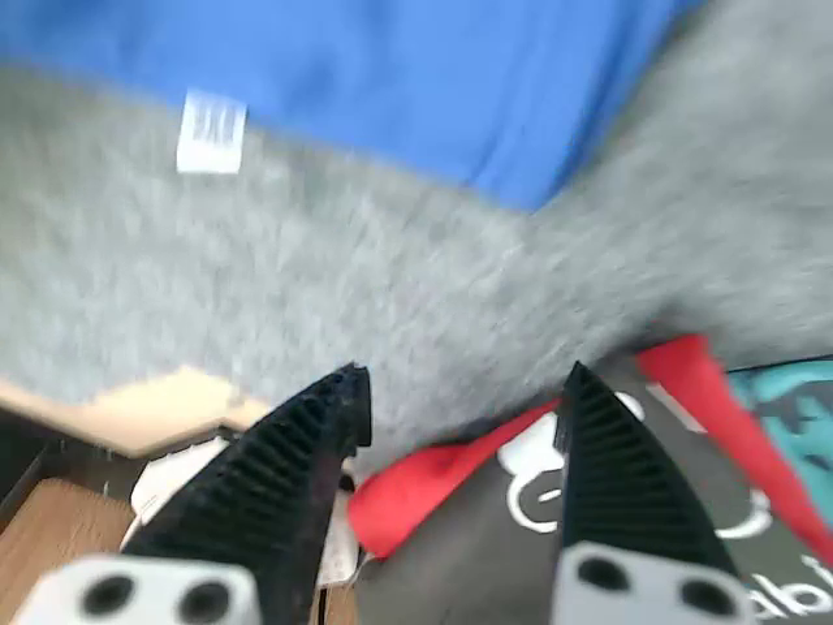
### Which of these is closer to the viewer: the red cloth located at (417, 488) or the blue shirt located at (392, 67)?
The closer one is the blue shirt.

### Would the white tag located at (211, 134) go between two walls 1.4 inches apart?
Yes.

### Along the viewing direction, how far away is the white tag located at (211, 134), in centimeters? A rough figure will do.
About 17 centimeters.

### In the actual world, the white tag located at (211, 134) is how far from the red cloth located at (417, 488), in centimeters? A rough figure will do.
roughly 14 centimeters

